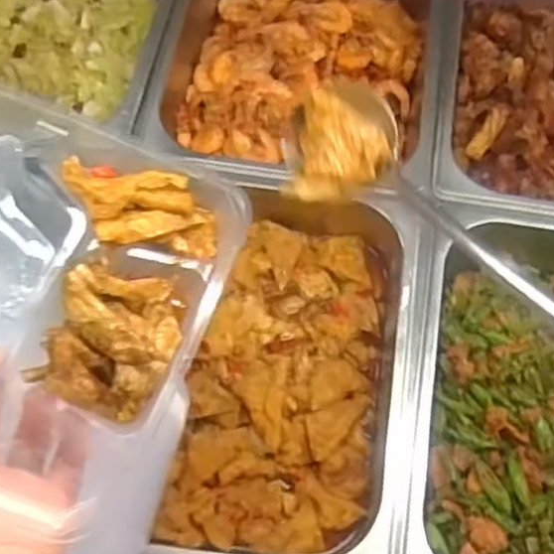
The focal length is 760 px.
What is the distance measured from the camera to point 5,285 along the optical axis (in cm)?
43.1

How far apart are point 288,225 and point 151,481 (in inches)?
11.19

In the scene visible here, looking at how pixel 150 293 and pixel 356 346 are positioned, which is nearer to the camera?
pixel 150 293

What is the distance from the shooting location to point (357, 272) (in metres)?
0.697

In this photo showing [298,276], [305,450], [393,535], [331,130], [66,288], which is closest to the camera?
[66,288]

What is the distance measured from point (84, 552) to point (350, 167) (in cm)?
28.4

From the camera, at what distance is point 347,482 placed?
615mm

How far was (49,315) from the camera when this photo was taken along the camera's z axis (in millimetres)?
400

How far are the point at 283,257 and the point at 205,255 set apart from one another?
0.886ft

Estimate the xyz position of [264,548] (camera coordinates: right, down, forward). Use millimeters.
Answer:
(-9, 212, 604)

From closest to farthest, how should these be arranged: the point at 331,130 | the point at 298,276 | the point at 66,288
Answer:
the point at 66,288
the point at 331,130
the point at 298,276

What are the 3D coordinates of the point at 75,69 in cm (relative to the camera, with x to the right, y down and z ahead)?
(-20.2, -21.0, 78.6)

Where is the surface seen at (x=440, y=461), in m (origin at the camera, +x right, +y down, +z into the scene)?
(0.131, 0.148, 0.607)

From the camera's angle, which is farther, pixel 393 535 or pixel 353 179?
pixel 393 535

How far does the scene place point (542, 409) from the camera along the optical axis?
1.975ft

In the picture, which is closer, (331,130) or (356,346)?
(331,130)

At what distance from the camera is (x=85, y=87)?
78.3cm

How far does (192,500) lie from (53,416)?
0.750ft

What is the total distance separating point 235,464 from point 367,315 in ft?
0.574

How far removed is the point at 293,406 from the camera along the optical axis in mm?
634

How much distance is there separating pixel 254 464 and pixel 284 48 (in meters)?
0.419

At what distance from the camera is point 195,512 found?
24.06 inches

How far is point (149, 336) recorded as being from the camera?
0.407 meters
